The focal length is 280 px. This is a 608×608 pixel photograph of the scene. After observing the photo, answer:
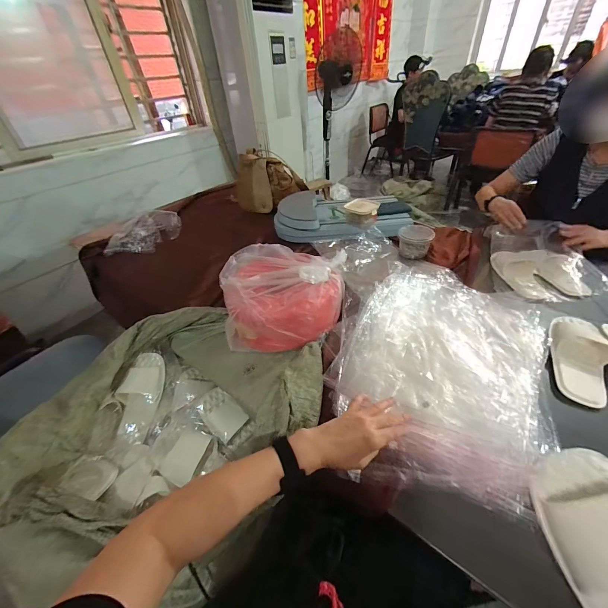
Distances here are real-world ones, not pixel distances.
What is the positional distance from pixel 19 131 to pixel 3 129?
0.234 ft

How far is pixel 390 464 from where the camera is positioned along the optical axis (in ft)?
1.511

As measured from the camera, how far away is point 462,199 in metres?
2.302

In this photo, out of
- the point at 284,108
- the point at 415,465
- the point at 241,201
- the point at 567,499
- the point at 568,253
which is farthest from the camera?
the point at 284,108

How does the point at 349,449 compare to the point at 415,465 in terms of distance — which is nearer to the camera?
the point at 349,449

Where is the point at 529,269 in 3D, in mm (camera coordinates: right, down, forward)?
(639, -97, 794)

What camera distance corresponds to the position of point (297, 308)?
0.600 metres

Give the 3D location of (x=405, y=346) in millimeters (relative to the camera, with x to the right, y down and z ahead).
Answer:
(216, 91, 595)

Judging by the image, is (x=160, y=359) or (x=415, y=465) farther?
(x=160, y=359)

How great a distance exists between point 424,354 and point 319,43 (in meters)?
2.632

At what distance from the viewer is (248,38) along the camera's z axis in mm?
1457

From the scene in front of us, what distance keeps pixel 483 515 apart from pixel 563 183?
1084 millimetres

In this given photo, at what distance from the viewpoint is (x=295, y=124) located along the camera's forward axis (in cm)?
191.6

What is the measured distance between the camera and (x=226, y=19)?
1.648 m

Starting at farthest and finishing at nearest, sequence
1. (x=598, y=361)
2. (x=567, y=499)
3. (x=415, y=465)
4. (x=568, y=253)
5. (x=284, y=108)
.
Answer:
(x=284, y=108) > (x=568, y=253) > (x=598, y=361) > (x=415, y=465) > (x=567, y=499)

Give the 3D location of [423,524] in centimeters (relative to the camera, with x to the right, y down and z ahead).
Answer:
(19.2, 35.5, 45.1)

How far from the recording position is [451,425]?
48.0 cm

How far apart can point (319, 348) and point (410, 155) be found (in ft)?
7.677

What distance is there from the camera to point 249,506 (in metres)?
0.352

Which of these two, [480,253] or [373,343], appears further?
[480,253]

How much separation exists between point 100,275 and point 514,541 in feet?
4.260

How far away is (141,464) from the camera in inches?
22.24

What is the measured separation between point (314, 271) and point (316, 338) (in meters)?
0.166
